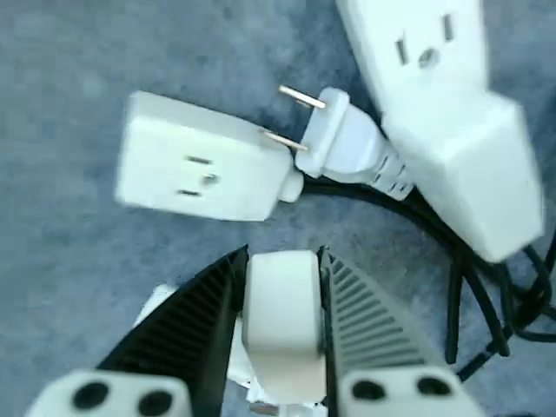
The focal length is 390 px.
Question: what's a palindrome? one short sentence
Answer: It's a word or phrase that reads the same forwards and backwards.

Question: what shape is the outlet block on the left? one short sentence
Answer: It's roughly a rectangular block.

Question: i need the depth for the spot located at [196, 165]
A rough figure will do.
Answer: Approx. 11 centimetres

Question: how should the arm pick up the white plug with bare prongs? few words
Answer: Grip the body, not the prongs

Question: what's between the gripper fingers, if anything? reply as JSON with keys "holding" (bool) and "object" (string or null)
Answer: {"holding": true, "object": "white block-shaped object"}

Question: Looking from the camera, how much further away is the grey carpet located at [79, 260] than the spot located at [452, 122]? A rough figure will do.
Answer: Approx. 7 centimetres

